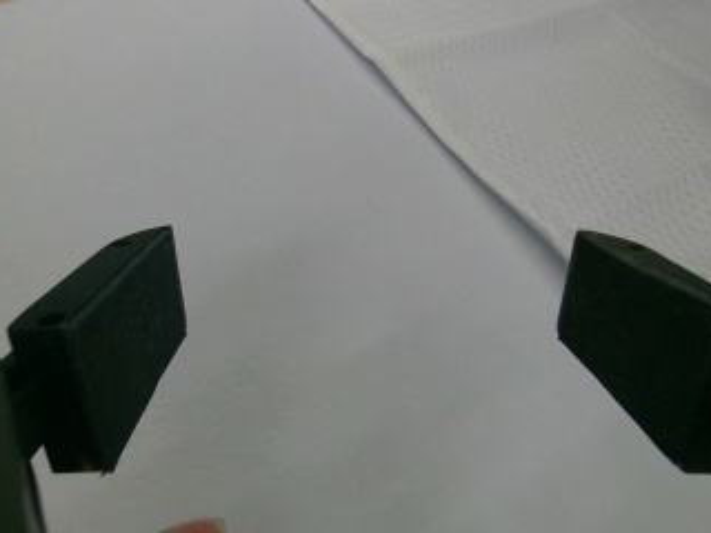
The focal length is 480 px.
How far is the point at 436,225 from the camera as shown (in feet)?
0.756

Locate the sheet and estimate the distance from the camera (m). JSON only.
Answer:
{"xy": [292, 167], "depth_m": 0.245}

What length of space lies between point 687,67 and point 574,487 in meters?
0.309

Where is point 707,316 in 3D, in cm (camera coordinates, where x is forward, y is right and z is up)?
(7.3, 5.2, -0.7)

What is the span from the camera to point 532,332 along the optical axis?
20.0 centimetres

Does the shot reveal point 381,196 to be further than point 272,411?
Yes

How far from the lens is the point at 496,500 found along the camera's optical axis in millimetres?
160

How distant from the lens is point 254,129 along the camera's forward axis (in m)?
0.261

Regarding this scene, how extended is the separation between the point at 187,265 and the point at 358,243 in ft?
0.248

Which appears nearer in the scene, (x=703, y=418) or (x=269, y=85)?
(x=703, y=418)

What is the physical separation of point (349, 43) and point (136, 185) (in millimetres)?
175

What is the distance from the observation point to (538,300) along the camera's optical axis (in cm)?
20.9

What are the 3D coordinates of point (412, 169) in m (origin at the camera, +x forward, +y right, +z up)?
(0.252, 0.029, 0.050)

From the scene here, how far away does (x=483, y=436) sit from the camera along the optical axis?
0.568 ft

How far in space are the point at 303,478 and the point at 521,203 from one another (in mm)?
165

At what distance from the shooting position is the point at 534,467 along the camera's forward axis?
16.8cm

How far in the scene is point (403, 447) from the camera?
0.168 metres

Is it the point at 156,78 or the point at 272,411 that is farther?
the point at 156,78
